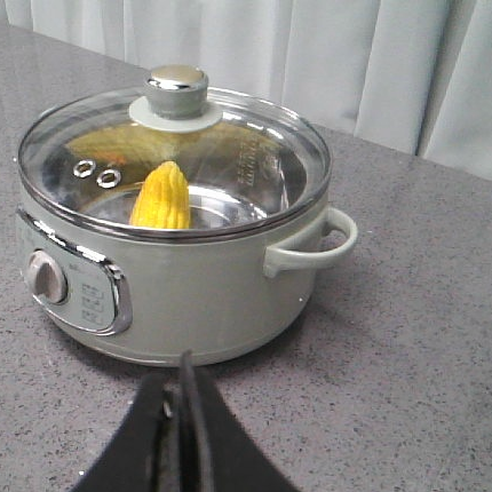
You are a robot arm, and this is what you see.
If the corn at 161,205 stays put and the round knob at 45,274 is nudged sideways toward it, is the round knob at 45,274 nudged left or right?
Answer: right
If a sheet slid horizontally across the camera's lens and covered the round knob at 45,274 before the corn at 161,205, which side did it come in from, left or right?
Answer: left
